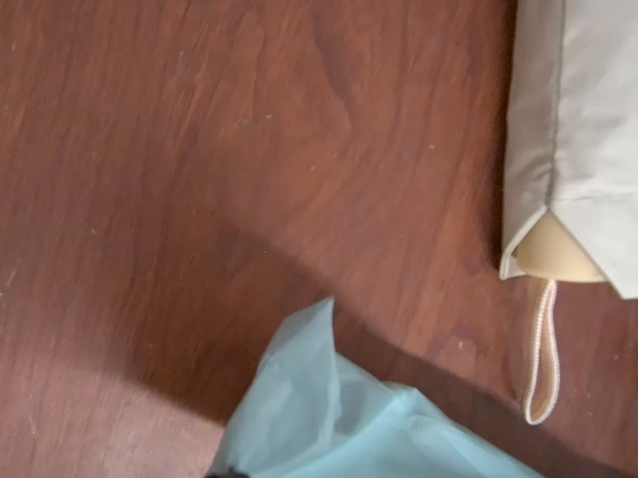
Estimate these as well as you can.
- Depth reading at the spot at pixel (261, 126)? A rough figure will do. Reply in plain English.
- Depth: 15 centimeters.
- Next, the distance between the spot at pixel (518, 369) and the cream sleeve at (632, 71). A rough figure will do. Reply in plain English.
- Looks like 11 centimeters.
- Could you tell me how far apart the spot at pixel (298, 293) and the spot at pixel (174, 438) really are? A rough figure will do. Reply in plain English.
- ~6 centimeters
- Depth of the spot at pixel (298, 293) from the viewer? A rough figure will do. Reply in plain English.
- The camera is 16 centimeters from the spot at pixel (298, 293).
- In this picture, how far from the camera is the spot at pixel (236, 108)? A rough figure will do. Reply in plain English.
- It's about 15 centimeters away.
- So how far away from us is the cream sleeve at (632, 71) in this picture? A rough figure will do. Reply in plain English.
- About 15 centimeters from the camera.
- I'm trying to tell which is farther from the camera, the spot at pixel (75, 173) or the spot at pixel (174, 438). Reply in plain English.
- The spot at pixel (174, 438) sits farther back.
